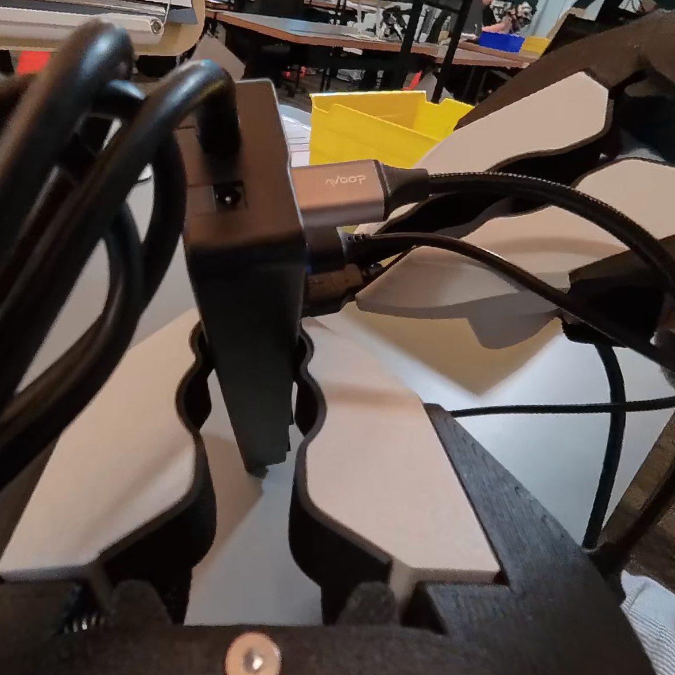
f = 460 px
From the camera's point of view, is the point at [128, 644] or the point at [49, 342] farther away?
Of the point at [49, 342] and the point at [128, 644], the more remote from the camera is the point at [49, 342].
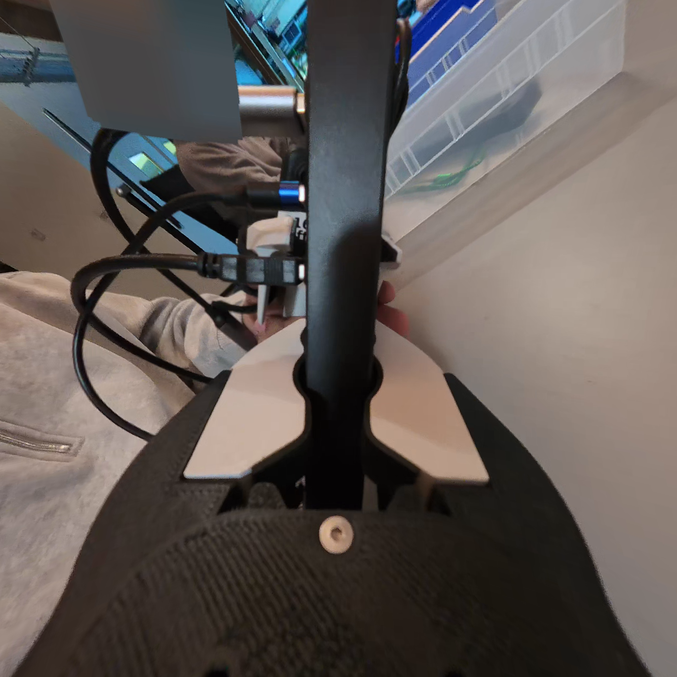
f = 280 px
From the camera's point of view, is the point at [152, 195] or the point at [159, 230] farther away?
Of the point at [159, 230] and the point at [152, 195], the more remote from the camera is the point at [159, 230].
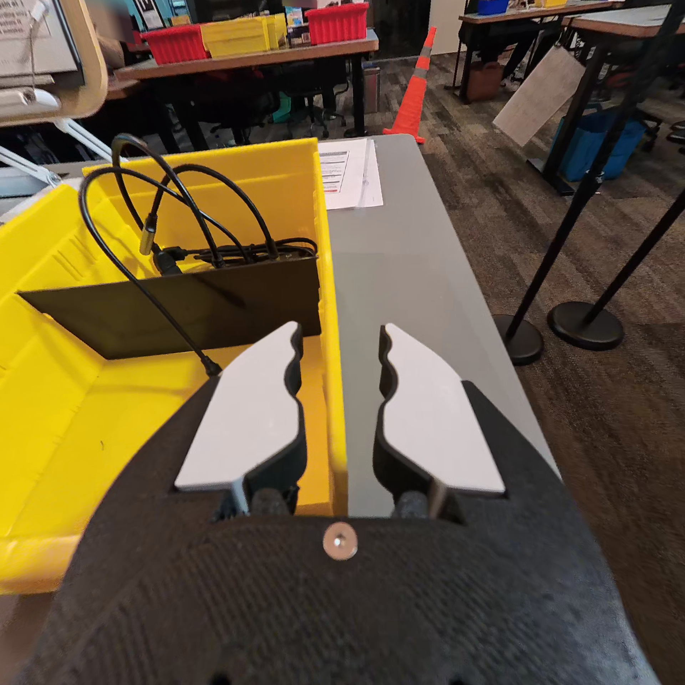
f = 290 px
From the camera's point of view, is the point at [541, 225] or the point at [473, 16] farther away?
Of the point at [473, 16] and the point at [541, 225], the more remote from the camera is the point at [473, 16].
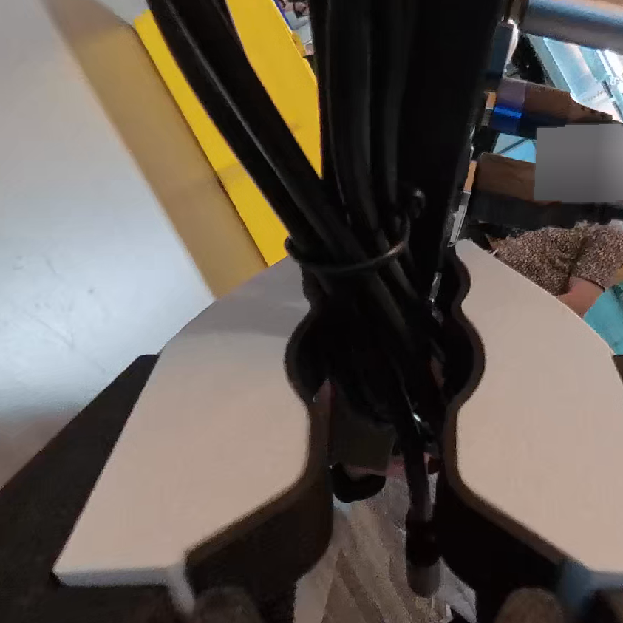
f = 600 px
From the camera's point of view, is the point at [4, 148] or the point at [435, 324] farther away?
Of the point at [435, 324] and the point at [4, 148], the more remote from the camera is the point at [4, 148].
